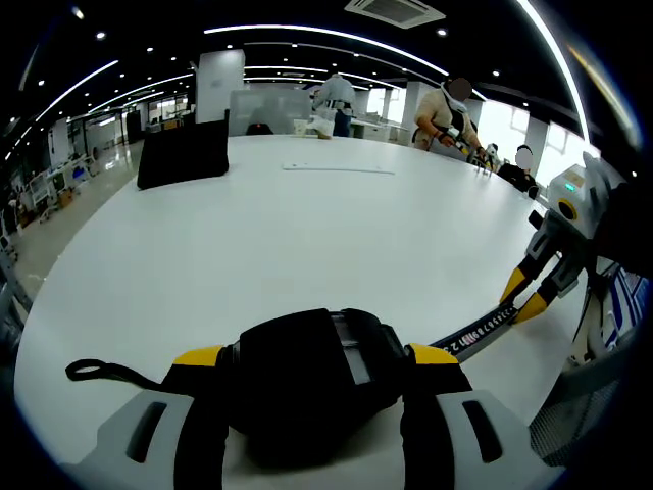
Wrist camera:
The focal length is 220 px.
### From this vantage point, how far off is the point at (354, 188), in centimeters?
Maybe 41.5 centimeters.

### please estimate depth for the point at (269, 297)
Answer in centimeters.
The camera is 18.3 centimeters from the point at (269, 297).

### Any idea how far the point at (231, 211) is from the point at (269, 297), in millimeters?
It comes to 172 millimeters.

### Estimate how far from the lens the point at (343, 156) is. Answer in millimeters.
The point at (343, 156) sits about 629 millimeters away.

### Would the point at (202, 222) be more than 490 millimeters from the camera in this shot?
nope

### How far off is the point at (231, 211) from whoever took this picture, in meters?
Its depth is about 0.294 meters.

